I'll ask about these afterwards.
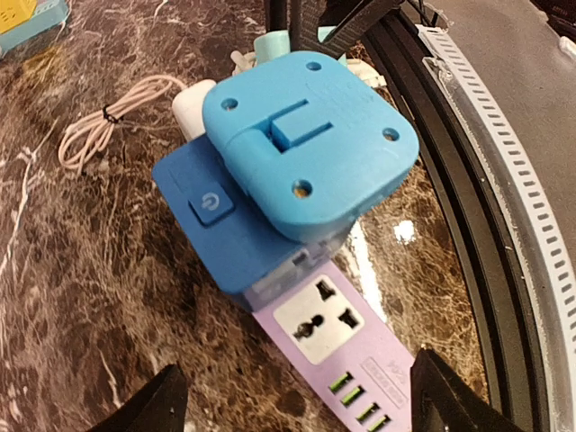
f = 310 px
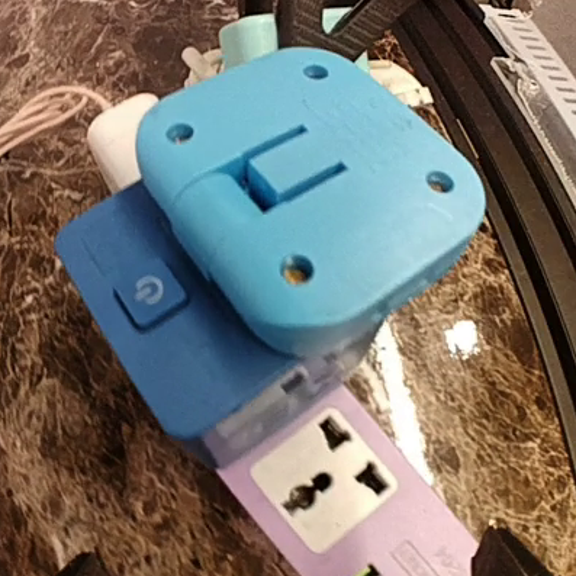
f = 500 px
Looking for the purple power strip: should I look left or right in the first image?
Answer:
Right
